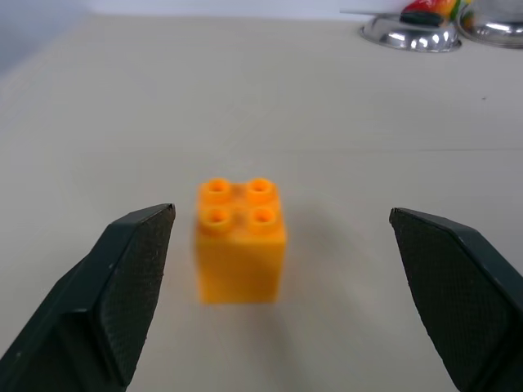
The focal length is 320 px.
[request] Width across the orange-yellow cube at (240, 237), please. Use centimetres. Format: JSON
[reply] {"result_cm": 3.3}
[request] Give an estimate of the overall length of the orange-yellow cube at (240, 237). Use centimetres. Format: JSON
[reply] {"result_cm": 5.0}
[request] depth of the orange-yellow cube at (240, 237)
Use centimetres. Format: JSON
[reply] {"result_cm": 11.6}
